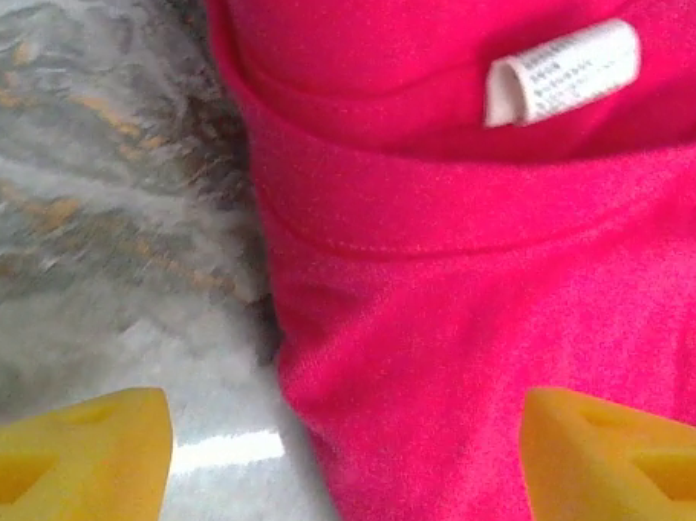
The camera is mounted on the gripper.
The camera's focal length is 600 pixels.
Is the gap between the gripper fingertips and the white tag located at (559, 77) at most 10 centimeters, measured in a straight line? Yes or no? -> Yes.
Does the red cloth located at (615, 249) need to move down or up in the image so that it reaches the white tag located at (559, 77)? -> Up.
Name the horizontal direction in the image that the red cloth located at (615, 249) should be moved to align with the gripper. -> Left.
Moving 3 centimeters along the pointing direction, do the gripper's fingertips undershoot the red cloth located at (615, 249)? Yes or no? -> Yes.
